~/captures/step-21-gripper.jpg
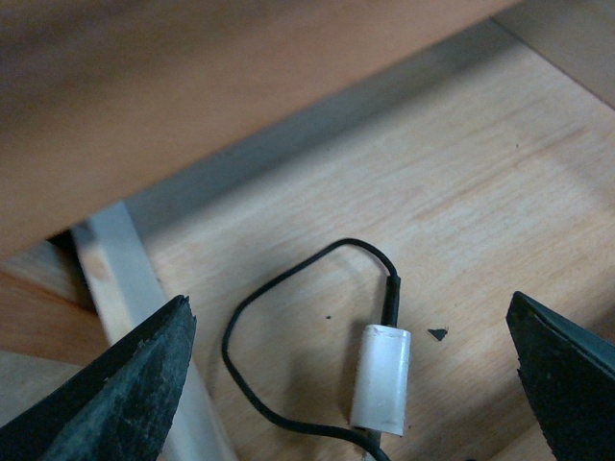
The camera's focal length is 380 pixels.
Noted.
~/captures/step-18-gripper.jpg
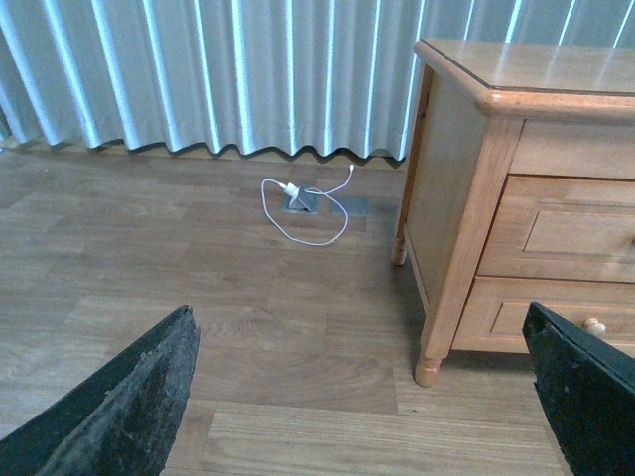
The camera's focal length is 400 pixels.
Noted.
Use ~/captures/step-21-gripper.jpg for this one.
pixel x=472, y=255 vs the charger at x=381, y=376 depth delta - 6.1 centimetres.
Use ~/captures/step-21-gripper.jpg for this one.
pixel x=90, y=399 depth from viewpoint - 6.4 centimetres.
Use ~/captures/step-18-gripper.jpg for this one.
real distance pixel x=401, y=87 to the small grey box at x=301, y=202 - 56.4 centimetres.
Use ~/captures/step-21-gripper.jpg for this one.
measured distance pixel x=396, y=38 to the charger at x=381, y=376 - 14.6 centimetres.
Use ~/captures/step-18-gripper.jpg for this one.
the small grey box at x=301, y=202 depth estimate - 127.5 centimetres.
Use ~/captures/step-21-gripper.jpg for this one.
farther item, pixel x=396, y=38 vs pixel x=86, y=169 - Pixel x=396, y=38.
